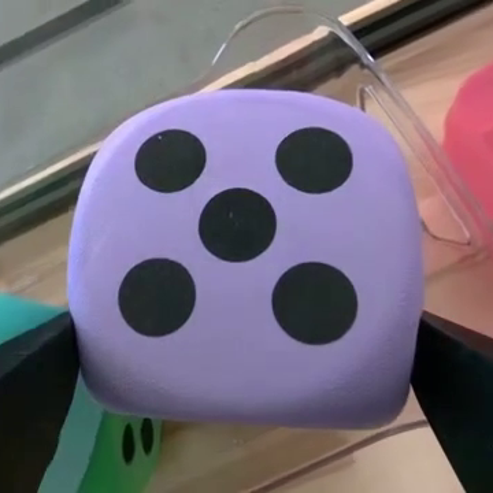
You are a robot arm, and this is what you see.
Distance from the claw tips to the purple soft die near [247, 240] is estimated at 2.6 cm.
